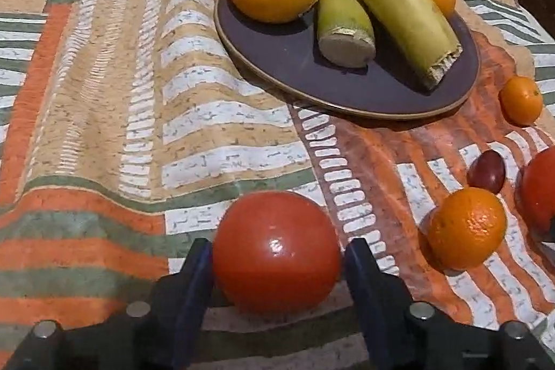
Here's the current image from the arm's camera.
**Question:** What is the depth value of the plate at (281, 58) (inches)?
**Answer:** The camera is 7.5in from the plate at (281, 58).

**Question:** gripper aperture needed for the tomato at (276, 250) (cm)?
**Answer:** Maybe 4.3cm.

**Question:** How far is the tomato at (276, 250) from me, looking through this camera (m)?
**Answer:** Approximately 0.099m.

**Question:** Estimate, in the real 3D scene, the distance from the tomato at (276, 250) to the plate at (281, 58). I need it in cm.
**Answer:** They're about 12.7cm apart.

